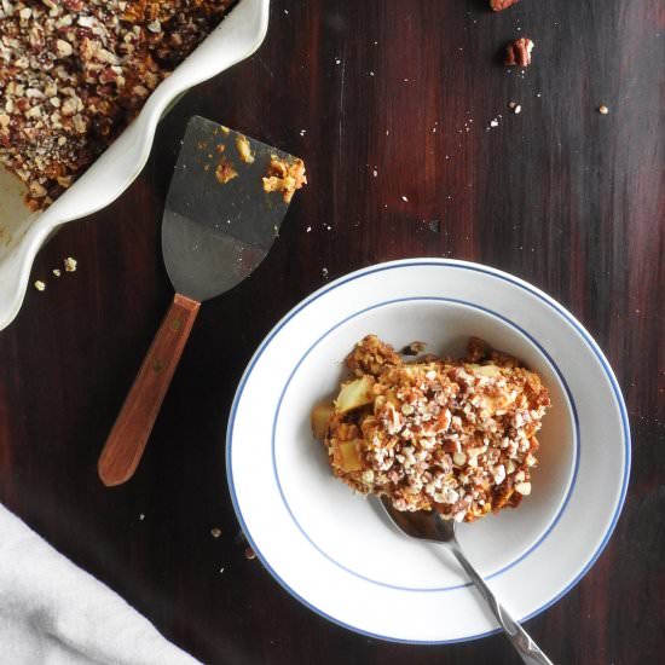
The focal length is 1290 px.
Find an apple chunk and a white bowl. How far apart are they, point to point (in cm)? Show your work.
Apple chunk: at (354, 394), depth: about 70.4 cm
White bowl: at (353, 527), depth: about 73.6 cm
Offset across the image: about 7.7 cm
Depth offset = 73.6 - 70.4 = 3.2 cm
Total distance = sqrt(offset across the image^2 + depth offset^2) = sqrt(7.7^2 + 3.2^2) = 8.3 cm
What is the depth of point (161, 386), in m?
0.741
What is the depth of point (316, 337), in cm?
70.3
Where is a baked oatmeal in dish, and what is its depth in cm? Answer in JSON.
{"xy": [435, 429], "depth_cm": 68.0}
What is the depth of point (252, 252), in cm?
73.6
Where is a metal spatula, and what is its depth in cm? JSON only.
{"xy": [200, 261], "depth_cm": 73.5}
